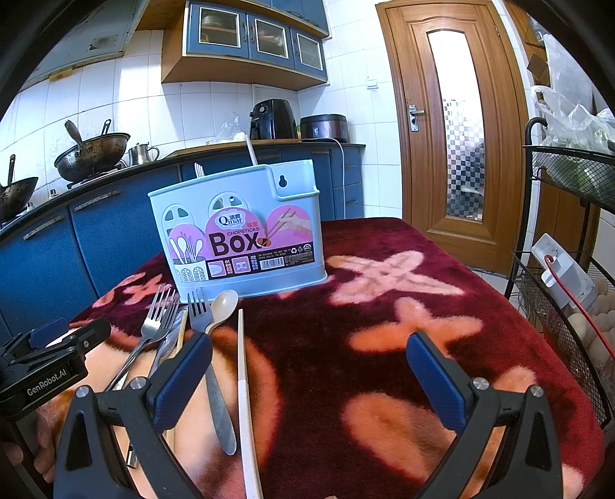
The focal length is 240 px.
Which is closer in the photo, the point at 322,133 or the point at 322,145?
the point at 322,145

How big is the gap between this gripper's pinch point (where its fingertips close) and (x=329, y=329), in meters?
0.06

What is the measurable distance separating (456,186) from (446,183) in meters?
0.07

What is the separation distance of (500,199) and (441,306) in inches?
55.15

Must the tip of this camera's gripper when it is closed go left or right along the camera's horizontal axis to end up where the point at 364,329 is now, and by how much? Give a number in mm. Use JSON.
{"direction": "right", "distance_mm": 43}

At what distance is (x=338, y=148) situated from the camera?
126.2cm

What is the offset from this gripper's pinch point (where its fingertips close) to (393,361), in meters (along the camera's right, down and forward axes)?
(0.057, 0.028, 0.014)

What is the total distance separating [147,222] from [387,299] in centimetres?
68.7

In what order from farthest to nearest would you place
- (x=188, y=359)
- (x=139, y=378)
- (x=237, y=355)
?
(x=237, y=355) → (x=188, y=359) → (x=139, y=378)

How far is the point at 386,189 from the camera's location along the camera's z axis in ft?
4.93

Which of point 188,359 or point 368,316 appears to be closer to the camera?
point 188,359

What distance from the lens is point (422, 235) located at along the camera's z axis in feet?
1.26

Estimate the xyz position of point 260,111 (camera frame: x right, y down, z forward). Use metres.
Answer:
(-0.257, -0.835, 1.050)

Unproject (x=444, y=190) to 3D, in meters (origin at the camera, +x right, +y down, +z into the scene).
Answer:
(0.860, -0.475, 1.255)

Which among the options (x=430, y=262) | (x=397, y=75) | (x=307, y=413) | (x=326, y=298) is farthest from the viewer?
(x=397, y=75)

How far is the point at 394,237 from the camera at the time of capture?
0.39 m

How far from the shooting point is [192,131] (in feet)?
3.40

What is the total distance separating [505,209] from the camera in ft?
3.35

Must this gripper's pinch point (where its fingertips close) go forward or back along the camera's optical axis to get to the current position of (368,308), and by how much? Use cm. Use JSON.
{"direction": "forward", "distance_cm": 7.7}

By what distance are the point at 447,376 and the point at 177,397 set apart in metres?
0.10

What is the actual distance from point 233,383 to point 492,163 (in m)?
1.57

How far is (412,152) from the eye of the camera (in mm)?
1271

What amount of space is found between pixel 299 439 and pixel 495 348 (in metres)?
0.15

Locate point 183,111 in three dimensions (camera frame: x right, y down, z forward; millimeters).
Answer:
(-686, -849, 949)

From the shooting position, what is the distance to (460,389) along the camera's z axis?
61 millimetres

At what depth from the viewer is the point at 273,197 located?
229 millimetres

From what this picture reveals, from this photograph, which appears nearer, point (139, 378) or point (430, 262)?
point (139, 378)
